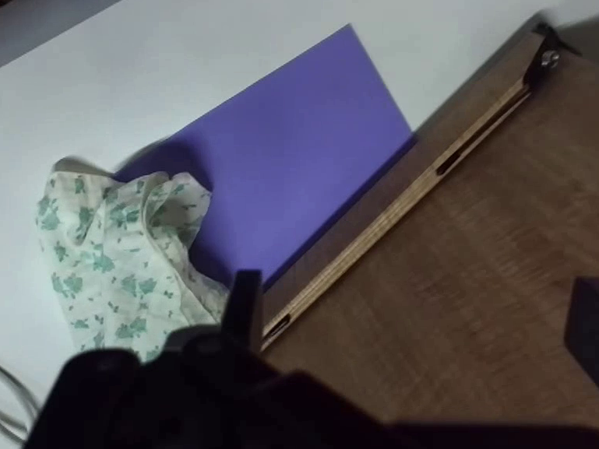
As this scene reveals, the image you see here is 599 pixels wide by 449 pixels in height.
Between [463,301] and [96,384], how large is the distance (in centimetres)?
28.6

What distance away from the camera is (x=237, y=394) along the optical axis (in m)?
0.098

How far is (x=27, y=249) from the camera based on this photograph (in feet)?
1.499

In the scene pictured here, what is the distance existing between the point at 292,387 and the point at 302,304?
342mm

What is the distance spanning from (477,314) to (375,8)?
0.745 ft

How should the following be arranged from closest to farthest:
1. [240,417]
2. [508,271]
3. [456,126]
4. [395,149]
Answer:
[240,417], [508,271], [456,126], [395,149]

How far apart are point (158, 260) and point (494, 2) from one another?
0.301 m

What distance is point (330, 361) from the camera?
1.319ft

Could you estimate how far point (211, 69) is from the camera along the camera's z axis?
0.419m

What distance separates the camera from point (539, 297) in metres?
0.319

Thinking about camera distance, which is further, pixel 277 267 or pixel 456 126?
pixel 277 267

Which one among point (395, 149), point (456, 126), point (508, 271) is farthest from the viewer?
point (395, 149)

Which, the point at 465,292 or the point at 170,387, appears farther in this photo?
the point at 465,292

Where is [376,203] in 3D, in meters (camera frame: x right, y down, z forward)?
(0.057, -0.016, 0.422)

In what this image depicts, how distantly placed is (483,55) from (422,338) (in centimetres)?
21.7

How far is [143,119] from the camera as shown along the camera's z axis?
1.406ft

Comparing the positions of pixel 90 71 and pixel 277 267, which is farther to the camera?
pixel 277 267

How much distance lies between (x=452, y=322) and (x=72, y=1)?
33.7 cm

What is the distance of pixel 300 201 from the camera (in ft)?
1.488

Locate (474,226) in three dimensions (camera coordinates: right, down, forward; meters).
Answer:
(0.115, 0.002, 0.373)

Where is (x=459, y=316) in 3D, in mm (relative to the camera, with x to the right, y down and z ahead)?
(98, 56, 347)

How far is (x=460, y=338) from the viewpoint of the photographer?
1.116 feet

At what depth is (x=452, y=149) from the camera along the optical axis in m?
0.397
